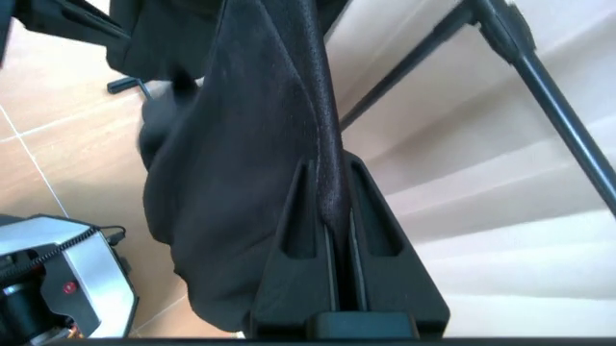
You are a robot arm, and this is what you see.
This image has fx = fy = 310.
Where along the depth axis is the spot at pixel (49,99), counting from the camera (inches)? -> Close to 44.0 in.
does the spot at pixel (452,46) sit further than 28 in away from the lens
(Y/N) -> N
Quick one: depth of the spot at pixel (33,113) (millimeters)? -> Looks like 1083 mm.
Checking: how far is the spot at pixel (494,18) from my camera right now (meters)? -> Its depth is about 0.300 m.
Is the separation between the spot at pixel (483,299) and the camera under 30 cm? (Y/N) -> N
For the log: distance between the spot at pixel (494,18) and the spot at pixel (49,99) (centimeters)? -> It's about 139.6 cm.
